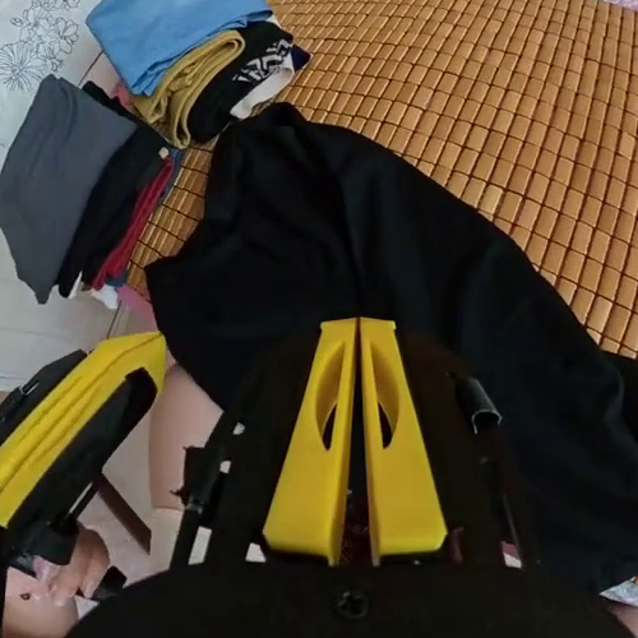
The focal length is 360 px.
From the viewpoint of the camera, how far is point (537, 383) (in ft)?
0.994

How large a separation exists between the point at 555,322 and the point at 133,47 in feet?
2.151

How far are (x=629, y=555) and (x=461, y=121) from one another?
1.785 ft

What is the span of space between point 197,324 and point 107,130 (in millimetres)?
323

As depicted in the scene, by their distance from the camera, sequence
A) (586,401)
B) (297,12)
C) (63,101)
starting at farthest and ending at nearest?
(297,12) > (63,101) > (586,401)

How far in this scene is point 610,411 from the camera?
26.6cm

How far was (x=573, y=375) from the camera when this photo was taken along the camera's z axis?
0.946 ft

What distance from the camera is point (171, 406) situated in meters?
0.455

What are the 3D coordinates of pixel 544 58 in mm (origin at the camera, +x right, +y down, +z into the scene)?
(308, -370, 360)

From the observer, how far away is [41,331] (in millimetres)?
1086

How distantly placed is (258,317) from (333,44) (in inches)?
18.39

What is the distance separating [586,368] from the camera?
0.930 feet

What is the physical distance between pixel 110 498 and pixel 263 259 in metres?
1.286

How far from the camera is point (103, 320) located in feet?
4.212

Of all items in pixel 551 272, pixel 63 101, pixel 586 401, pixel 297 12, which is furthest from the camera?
pixel 297 12

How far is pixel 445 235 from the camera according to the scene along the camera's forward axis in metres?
0.358

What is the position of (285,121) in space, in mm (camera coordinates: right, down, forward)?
(-48, -259, 432)

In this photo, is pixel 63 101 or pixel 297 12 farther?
pixel 297 12

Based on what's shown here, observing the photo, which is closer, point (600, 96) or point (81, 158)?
point (600, 96)

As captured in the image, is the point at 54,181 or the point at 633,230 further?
the point at 54,181

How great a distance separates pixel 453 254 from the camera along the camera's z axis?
1.147 ft

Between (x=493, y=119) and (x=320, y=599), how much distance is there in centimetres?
49.9

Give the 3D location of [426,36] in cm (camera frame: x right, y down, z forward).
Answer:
(15.5, -43.1, 43.0)
